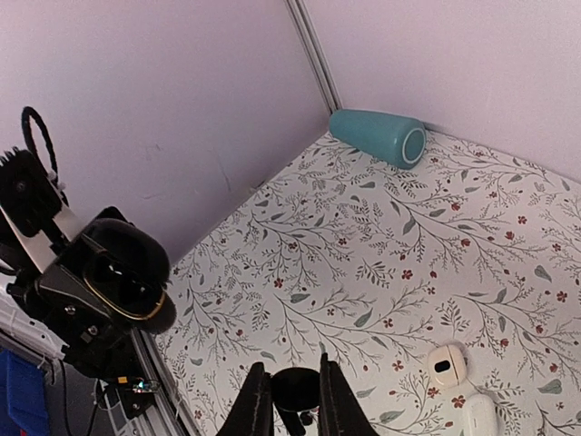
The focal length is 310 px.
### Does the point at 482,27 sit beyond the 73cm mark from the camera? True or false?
false

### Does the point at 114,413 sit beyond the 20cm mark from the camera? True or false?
true

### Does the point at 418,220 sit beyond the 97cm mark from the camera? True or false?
false

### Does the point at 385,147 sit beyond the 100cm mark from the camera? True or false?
false

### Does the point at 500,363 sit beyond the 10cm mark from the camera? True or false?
true

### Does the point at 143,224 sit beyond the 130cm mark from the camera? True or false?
false

